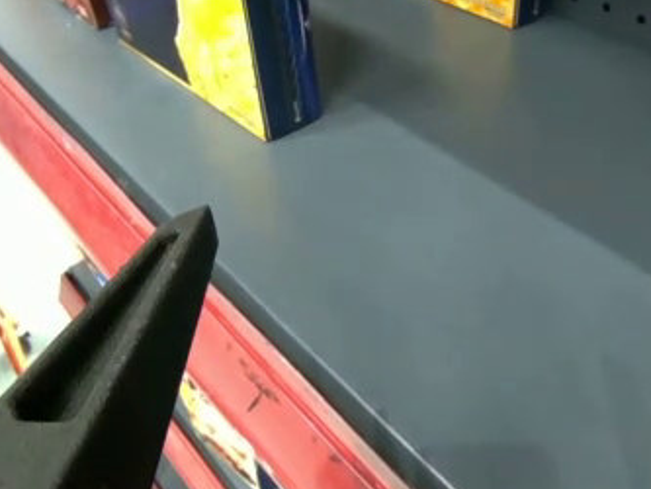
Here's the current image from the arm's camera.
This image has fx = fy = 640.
In this image, is point <413, 2> over 30 cm away from the camera? Reply YES or NO.
YES
Distance between point <110, 448> and point <610, 462> please
Give it in centimeters.
17.5 cm
What depth does the camera see point <96, 368> at? Give it in centimeters.
9.2 cm
